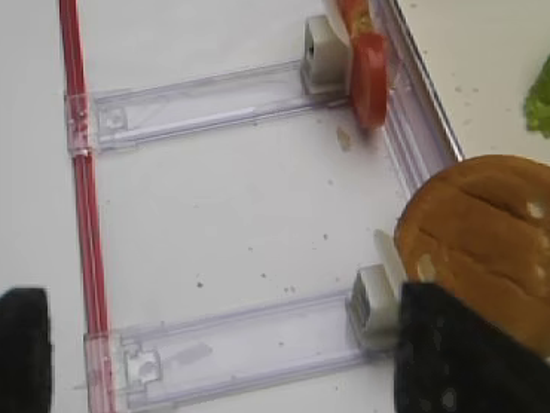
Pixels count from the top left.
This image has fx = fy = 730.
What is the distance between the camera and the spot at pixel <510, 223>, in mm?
298mm.
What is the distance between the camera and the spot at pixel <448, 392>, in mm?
100mm.
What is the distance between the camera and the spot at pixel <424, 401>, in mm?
109mm.
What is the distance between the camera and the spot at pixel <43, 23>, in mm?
427mm.
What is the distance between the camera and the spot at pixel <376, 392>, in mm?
324mm.
